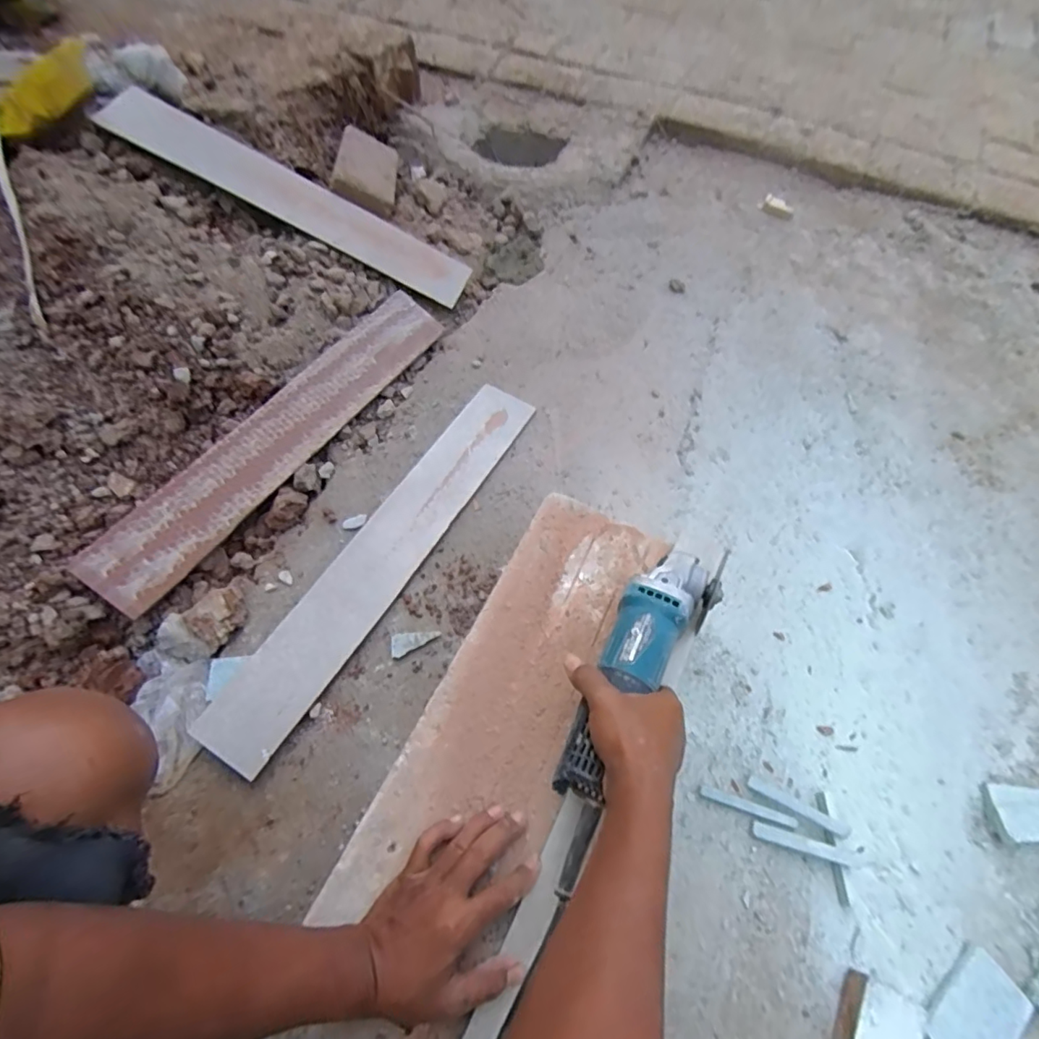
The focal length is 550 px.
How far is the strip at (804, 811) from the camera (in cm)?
56.5
